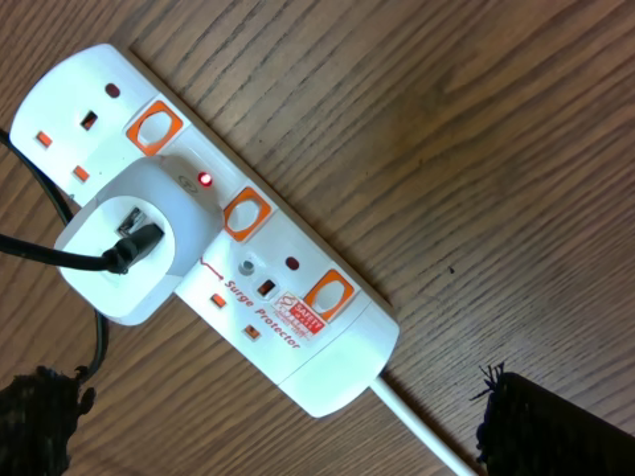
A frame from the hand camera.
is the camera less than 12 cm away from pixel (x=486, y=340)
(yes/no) No
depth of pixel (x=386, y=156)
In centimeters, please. About 20.3 cm
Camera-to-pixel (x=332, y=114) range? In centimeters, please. About 19.8 cm
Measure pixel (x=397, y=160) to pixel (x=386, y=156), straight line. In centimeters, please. About 0.5 cm
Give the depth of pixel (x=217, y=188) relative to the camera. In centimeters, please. About 18.7 cm
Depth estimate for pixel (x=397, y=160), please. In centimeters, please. About 20.3 cm
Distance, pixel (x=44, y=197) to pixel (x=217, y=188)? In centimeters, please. About 10.4 cm
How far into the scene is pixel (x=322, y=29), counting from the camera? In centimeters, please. About 18.8 cm
